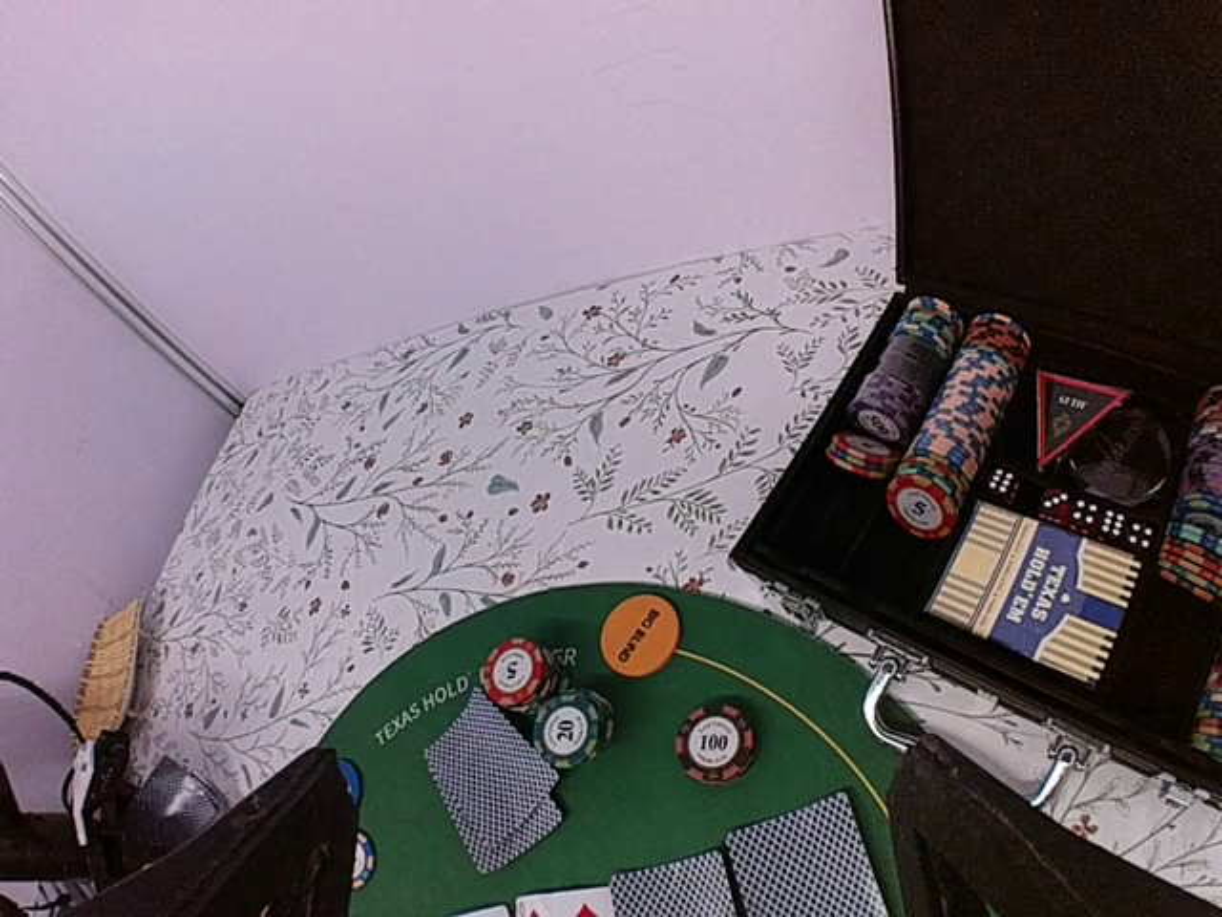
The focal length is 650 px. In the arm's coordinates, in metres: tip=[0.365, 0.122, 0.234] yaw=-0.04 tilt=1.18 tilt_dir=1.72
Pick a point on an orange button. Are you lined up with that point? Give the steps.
Orange button: at (642, 625)
Spot straight below the gripper: (836, 849)
Offset right in the image ~ -0.089 m
Offset up in the image ~ 0.138 m
Image right, in the arm's axes = (cos(yaw), sin(yaw)) = (cos(-0.04), sin(-0.04)) = (0.999, -0.040)
Image up, in the arm's axes = (-sin(yaw), cos(yaw)) = (0.040, 0.999)
Move = offset right * image right + offset up * image up = -0.089 * (0.999, -0.040) + 0.138 * (0.040, 0.999) = (-0.083, 0.141) m
Target = tip + move = (0.365, 0.122) + (-0.083, 0.141) = (0.282, 0.263) m
Length of the move = sqrt((-0.083)**2 + 0.141**2) = 0.164 m
Lined up (within 0.02 m)? 0.164 >= 0.02, so no
